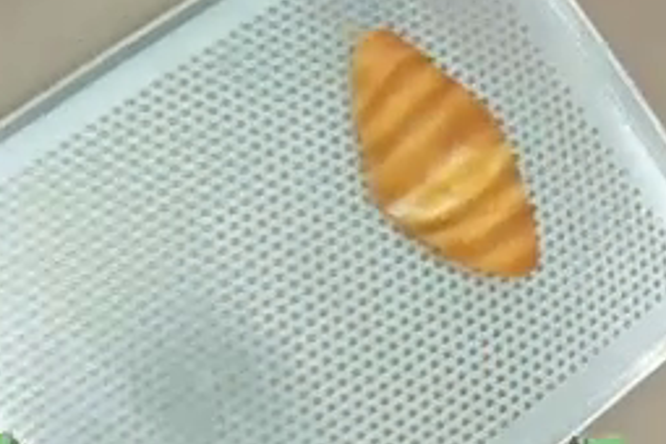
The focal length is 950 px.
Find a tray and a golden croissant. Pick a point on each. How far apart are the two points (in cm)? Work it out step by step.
Tray: pixel (262, 400), depth ≈ 47.2 cm
Golden croissant: pixel (442, 173), depth ≈ 45.2 cm
Gap across the image ≈ 14.4 cm
Depth gap = 47.2 − 45.2 = 2.0 cm
Straight-line distance = √(gap across the image² + depth gap²) = √(14.4² + 2.0²) = 14.5 cm
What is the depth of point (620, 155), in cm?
51.3
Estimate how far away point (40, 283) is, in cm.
46.7
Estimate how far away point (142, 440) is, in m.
0.463
